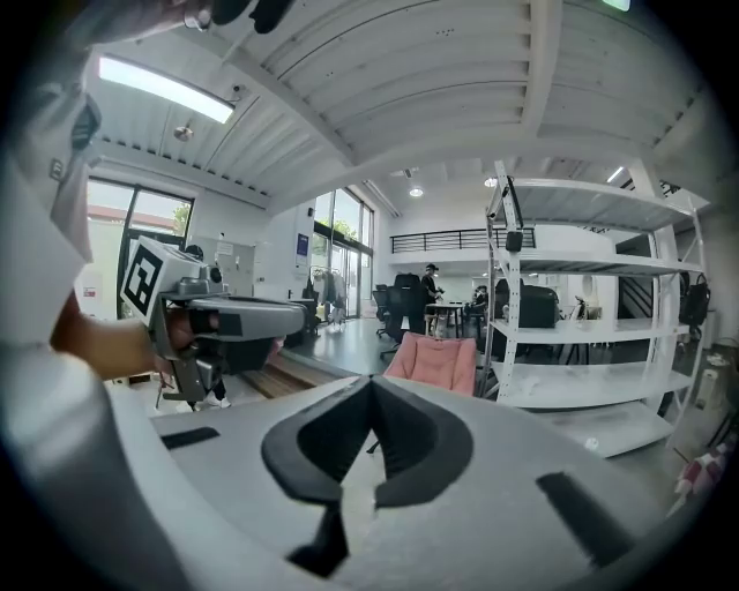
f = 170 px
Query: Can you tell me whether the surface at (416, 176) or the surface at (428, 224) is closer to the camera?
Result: the surface at (416, 176)
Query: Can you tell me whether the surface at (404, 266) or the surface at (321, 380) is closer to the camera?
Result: the surface at (321, 380)
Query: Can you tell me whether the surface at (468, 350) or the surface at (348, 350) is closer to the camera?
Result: the surface at (468, 350)
